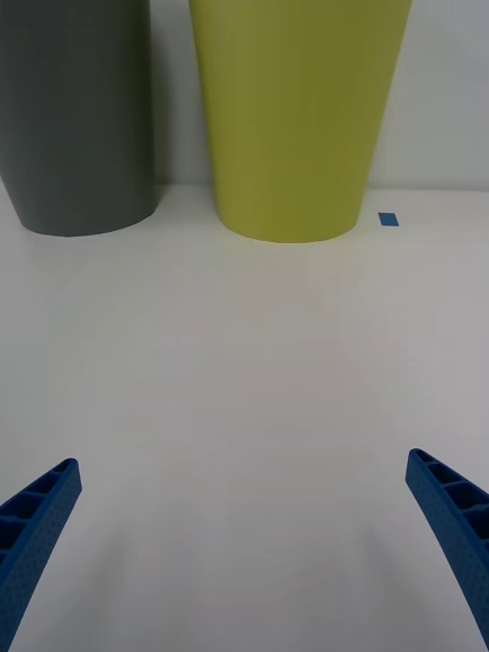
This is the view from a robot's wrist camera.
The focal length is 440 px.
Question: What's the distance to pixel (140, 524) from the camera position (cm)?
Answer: 20.2 cm.

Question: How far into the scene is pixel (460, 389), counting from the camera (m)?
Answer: 0.275 m.

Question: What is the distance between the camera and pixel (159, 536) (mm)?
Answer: 197 mm.

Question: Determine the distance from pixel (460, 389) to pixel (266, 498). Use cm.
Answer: 14.6 cm.

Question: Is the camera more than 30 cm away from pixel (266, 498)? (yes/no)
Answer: No.

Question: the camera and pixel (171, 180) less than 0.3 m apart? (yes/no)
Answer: No.

